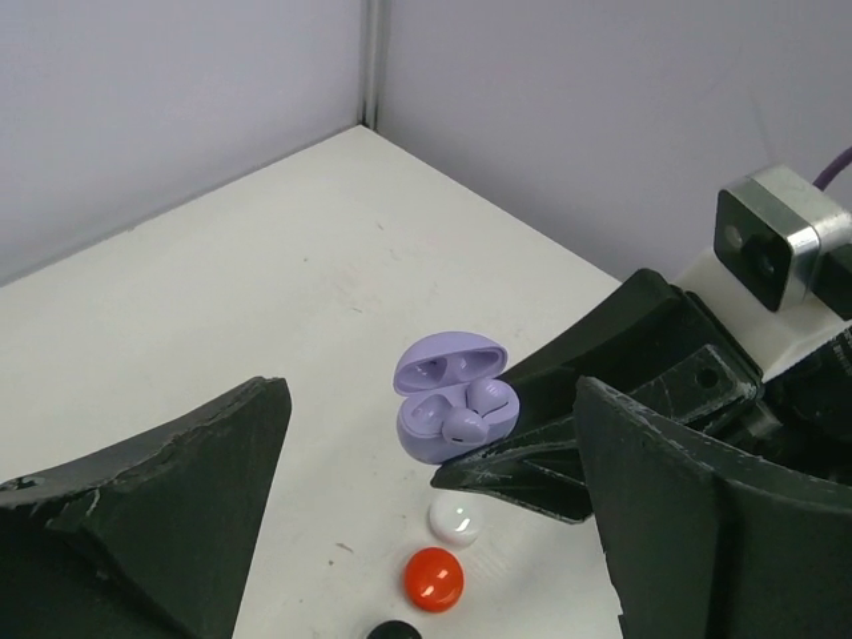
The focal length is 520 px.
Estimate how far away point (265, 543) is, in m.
0.433
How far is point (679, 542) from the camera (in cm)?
8.4
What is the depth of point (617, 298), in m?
0.230
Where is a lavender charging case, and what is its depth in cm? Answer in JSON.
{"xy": [435, 369], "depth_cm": 20.4}
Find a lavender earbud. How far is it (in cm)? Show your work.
Position in the image: (466, 429)
Opposite edges: (444, 424), (488, 428)
Apparent size = √((488 − 444)² + (428 − 424)²) = 44 px
Physical size ≈ 1.7 cm
Distance from the camera = focal length × physical size ÷ apparent size = 520 × 1.7 ÷ 44 = 20.1 cm
